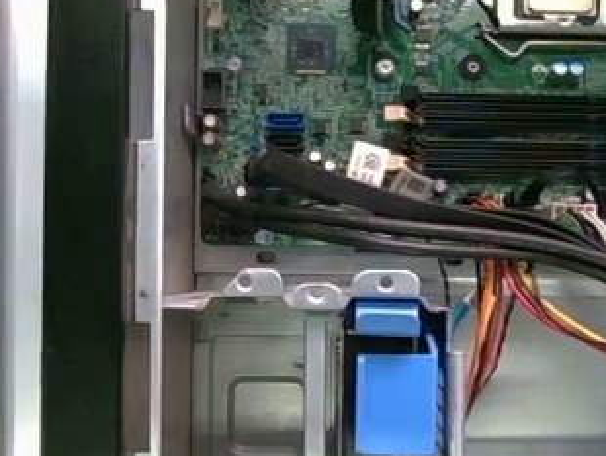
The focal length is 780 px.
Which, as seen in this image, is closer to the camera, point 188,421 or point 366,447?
point 366,447

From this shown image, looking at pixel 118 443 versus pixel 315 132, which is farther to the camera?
pixel 315 132

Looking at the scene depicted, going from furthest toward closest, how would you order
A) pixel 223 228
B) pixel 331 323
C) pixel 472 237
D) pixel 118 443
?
1. pixel 223 228
2. pixel 472 237
3. pixel 331 323
4. pixel 118 443

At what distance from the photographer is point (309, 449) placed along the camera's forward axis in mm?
201

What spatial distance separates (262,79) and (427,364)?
0.187 meters

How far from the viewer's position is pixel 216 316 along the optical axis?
35.6 centimetres

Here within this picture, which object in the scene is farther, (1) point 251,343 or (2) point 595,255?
(1) point 251,343

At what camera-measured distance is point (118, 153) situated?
0.188 meters

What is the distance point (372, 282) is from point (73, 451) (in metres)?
0.083

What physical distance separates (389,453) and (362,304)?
0.128 ft

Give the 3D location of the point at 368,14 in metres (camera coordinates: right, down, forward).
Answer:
(0.026, -0.081, 0.298)

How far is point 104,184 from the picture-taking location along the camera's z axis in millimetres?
188

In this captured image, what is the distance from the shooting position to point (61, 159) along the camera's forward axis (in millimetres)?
189

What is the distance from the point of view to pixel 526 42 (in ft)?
1.115

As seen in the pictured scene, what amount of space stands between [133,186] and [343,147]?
16.3 cm

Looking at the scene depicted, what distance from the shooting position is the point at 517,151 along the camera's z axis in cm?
32.9

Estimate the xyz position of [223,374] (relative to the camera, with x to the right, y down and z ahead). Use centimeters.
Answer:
(-3.5, 6.7, 35.4)

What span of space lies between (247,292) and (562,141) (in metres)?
0.189

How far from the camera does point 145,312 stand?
0.191 m

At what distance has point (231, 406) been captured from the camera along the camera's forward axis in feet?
1.157

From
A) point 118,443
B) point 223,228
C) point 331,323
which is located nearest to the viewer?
point 118,443

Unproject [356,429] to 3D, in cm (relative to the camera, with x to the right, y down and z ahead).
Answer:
(1.4, 5.2, 19.5)

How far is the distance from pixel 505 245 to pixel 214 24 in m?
0.163
